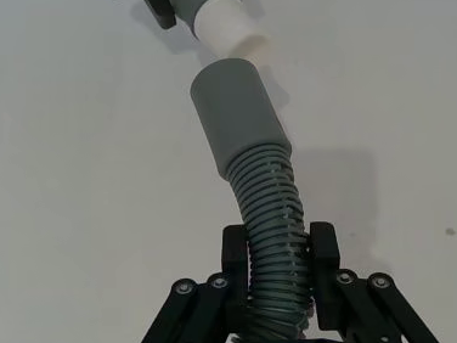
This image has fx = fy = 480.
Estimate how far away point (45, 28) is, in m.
0.37
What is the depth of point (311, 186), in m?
0.31
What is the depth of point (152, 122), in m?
0.33
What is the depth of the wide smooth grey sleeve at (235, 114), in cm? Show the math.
True size ≈ 2.7 cm
Edges: (203, 129), (268, 100)
Size in the image = √((268 - 203)² + (129 - 100)²) = 71 px
Distance from the camera = focal length · true size / size in the image = 480 · 2.7 / 71 = 18.3 cm
